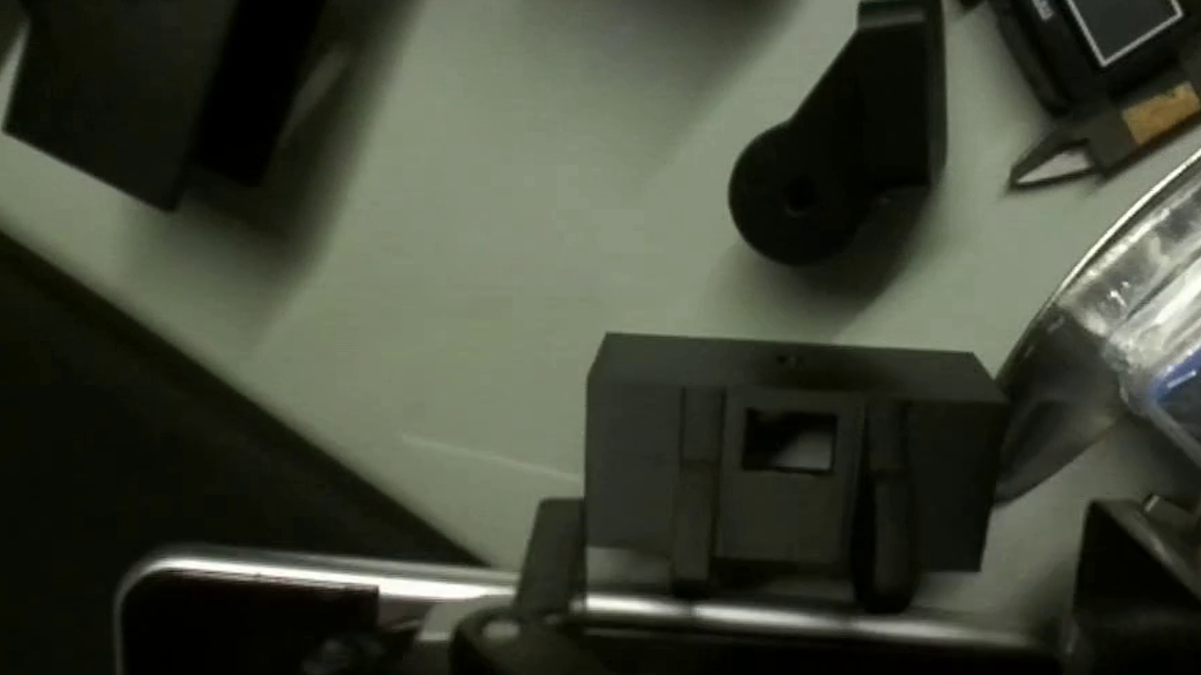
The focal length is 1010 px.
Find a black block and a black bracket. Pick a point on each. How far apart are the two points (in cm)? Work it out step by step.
Black block: at (789, 520), depth ≈ 15.9 cm
Black bracket: at (858, 128), depth ≈ 16.3 cm
Gap in the image plane ≈ 6.4 cm
Depth gap = 16.3 − 15.9 = 0.4 cm
Straight-line distance = √(gap in the image plane² + depth gap²) = √(6.4² + 0.4²) = 6.4 cm
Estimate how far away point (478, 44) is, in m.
0.197
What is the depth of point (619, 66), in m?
0.197
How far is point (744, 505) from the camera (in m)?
0.158
